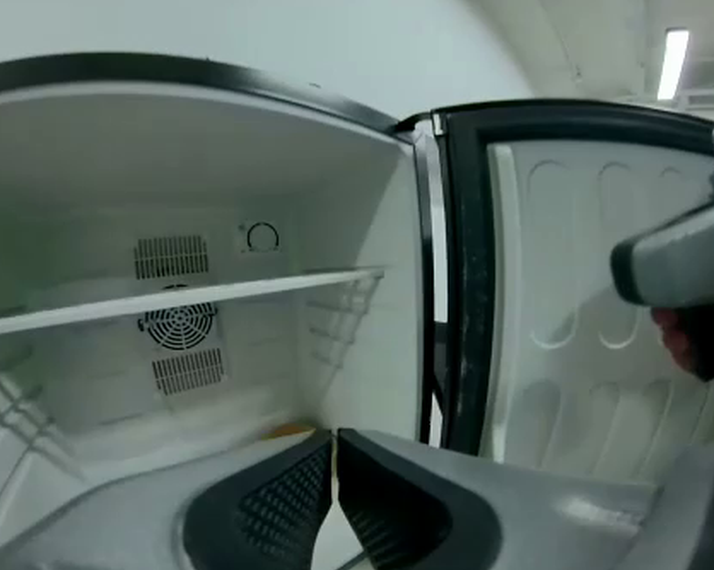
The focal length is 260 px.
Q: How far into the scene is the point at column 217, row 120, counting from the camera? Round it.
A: About 14 cm
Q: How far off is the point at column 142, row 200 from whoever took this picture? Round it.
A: About 23 cm
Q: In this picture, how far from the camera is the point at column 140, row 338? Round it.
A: About 25 cm
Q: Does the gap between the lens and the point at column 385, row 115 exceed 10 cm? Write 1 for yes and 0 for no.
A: 1
